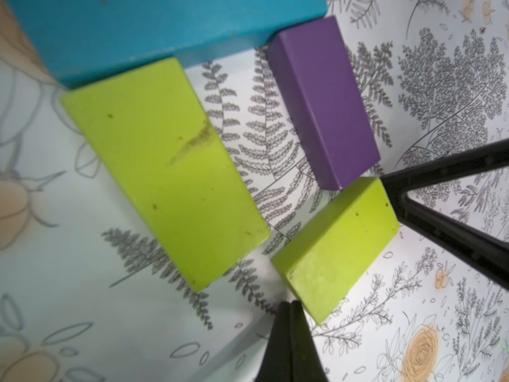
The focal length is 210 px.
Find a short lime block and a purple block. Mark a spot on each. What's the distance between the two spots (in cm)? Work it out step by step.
Short lime block: pixel (324, 260), depth ≈ 8.6 cm
Purple block: pixel (307, 57), depth ≈ 8.0 cm
Offset in the image plane ≈ 7.3 cm
Depth offset = 8.6 − 8.0 = 0.6 cm
Distance = √(offset in the image plane² + depth offset²) = √(7.3² + 0.6²) = 7.3 cm
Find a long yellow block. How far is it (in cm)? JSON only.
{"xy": [138, 114], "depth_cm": 5.7}
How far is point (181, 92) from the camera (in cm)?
6.2
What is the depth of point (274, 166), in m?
0.091
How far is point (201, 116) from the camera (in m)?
0.064
